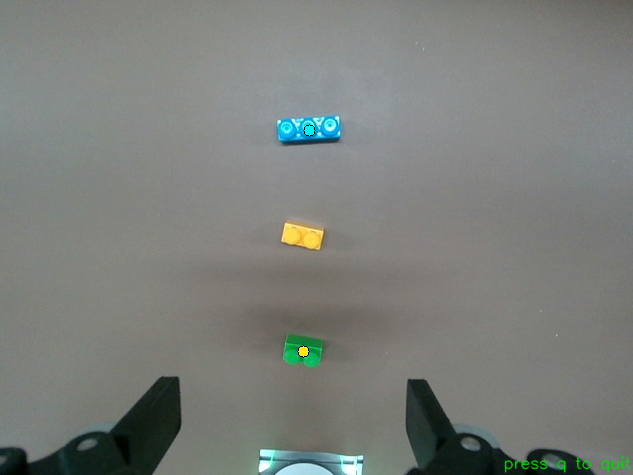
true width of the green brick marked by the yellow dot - 1.7 inches
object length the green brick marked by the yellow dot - 2.4 inches
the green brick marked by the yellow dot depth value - 24.9 inches
